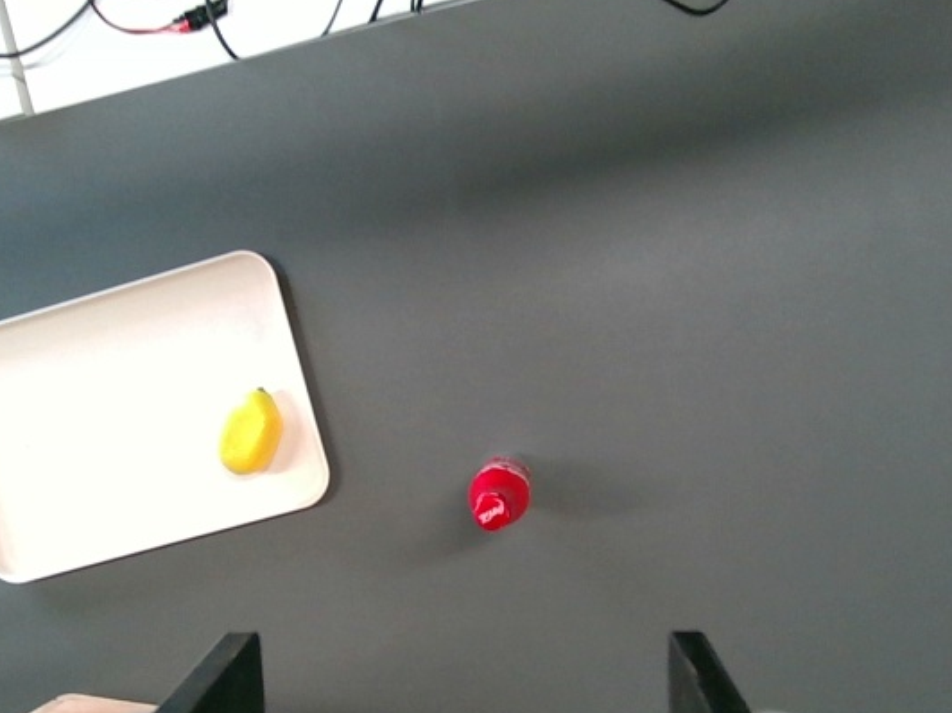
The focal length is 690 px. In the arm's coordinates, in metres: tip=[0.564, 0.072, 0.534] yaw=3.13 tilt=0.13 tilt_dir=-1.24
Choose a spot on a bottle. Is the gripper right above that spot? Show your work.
Bottle: at (497, 497)
Going straight down, the gripper lands at: (519, 457)
Offset right in the picture ≈ -0.013 m
Offset up in the picture ≈ -0.017 m
Picture right, in the arm's axes = (cos(yaw), sin(yaw)) = (cos(3.13), sin(3.13)) = (-1.000, 0.012)
Picture up, in the arm's axes = (-sin(yaw), cos(yaw)) = (-0.012, -1.000)
Move = offset right × picture right + offset up × picture up = -0.013 × (-1.000, 0.012) + (-0.017) × (-0.012, -1.000) = (0.013, 0.017) m
New position = tip + move = (0.564, 0.072) + (0.013, 0.017) = (0.577, 0.089) m
Length of the move = √(0.013² + 0.017²) = 0.021 m
Lined up (within 0.02 m)? 0.021 ≥ 0.02, so no
